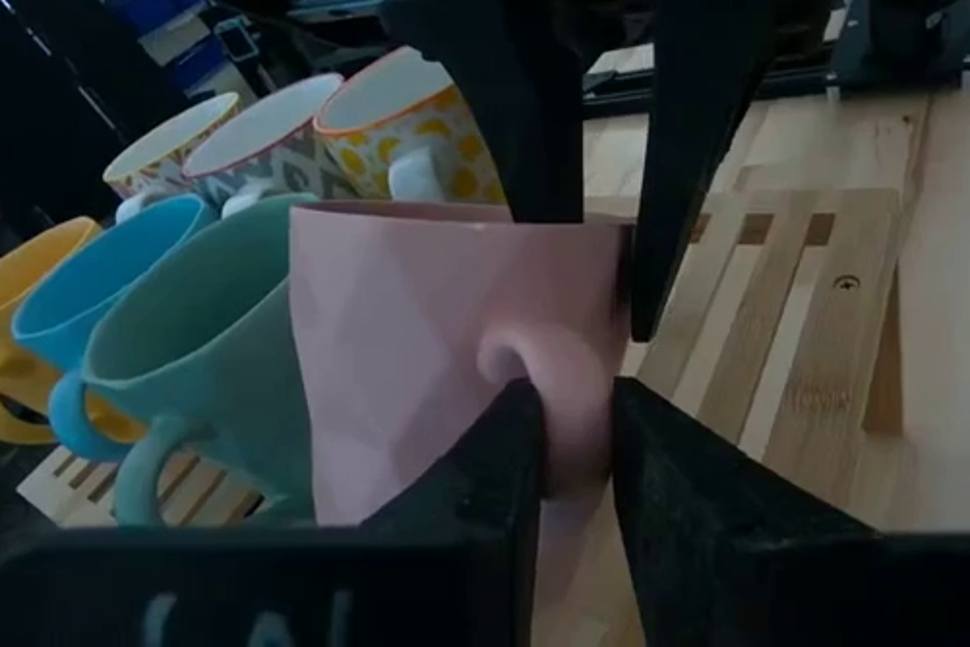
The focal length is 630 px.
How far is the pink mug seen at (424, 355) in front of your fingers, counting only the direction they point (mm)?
I'd say 16 mm.
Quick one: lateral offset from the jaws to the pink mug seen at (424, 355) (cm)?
3.0 cm to the left, approximately.
